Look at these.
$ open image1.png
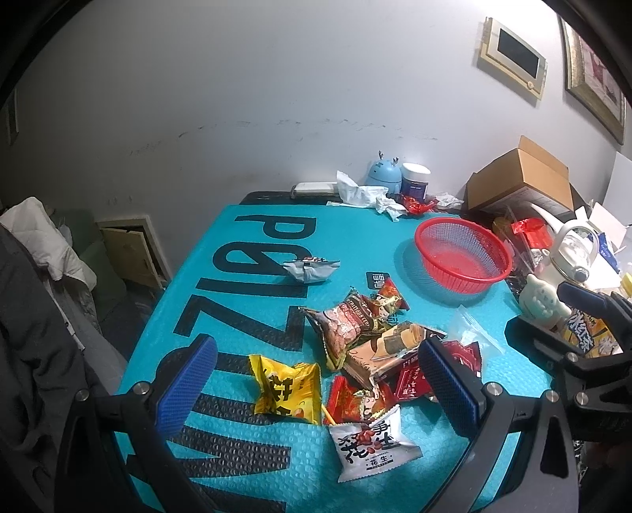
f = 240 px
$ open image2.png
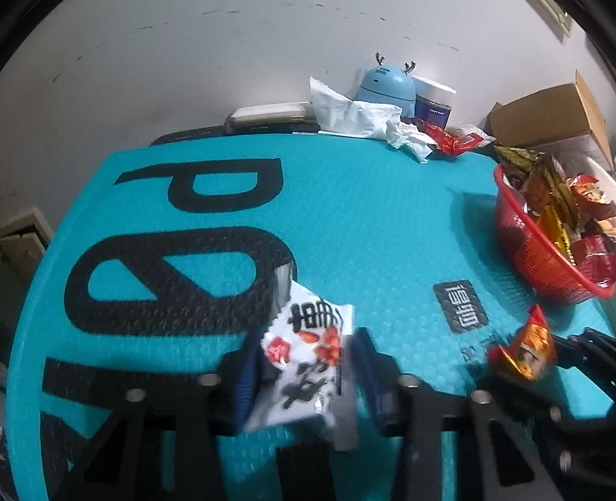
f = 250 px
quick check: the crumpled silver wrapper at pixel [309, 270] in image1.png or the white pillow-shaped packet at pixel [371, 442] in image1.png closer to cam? The white pillow-shaped packet is closer.
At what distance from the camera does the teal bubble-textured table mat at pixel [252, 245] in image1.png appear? Depth: 0.429 meters.
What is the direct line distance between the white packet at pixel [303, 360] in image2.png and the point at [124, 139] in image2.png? About 0.463 meters.
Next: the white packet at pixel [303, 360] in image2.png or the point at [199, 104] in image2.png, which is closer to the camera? I'd say the white packet at pixel [303, 360] in image2.png.
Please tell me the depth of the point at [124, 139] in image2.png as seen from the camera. Looks like 0.323 meters.
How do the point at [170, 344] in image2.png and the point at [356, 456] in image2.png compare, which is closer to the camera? It's the point at [356, 456] in image2.png.
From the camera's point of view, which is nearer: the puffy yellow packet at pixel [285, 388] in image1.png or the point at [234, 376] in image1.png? Closer: the puffy yellow packet at pixel [285, 388] in image1.png
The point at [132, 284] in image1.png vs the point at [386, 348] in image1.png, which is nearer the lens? The point at [386, 348] in image1.png is closer to the camera.
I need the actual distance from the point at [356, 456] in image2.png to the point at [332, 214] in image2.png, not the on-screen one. Somewhere around 0.159 meters.
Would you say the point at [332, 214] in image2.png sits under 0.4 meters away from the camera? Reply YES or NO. YES
